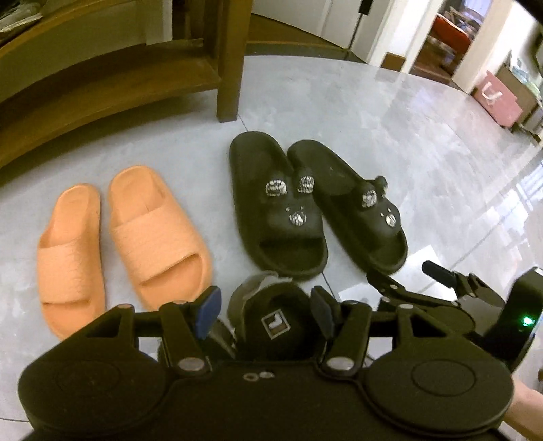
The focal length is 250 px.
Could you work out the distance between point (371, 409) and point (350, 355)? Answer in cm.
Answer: Roughly 2.1 cm.
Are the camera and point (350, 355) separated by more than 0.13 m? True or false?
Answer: False
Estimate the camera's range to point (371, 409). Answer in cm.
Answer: About 4.4 cm from the camera.
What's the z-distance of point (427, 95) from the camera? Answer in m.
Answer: I'd estimate 0.823 m.
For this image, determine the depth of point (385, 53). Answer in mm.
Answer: About 790 mm.
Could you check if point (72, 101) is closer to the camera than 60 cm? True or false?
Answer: True
